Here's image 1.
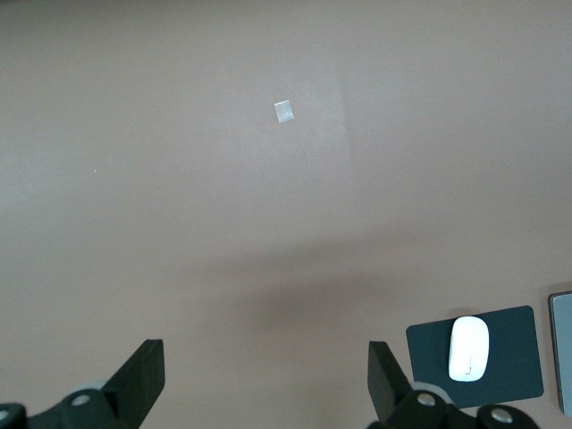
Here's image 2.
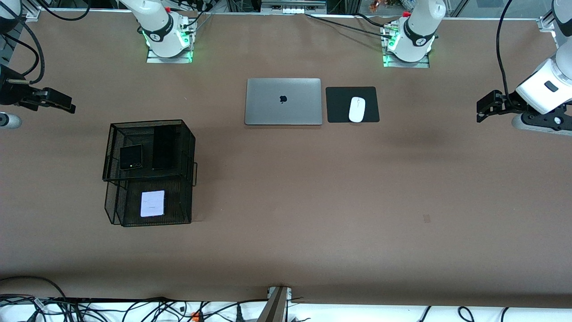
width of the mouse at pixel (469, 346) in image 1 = 5.9 cm
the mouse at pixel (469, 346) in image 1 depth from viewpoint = 54.9 cm
